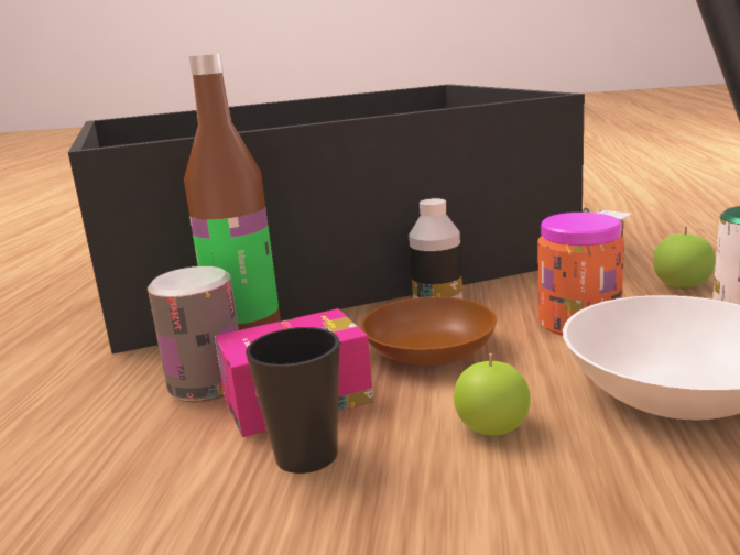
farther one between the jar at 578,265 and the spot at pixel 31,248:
the spot at pixel 31,248
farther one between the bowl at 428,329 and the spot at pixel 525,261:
the spot at pixel 525,261
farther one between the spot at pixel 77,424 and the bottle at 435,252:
the bottle at 435,252
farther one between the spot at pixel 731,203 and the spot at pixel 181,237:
the spot at pixel 731,203
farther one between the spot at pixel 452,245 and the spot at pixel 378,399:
the spot at pixel 452,245
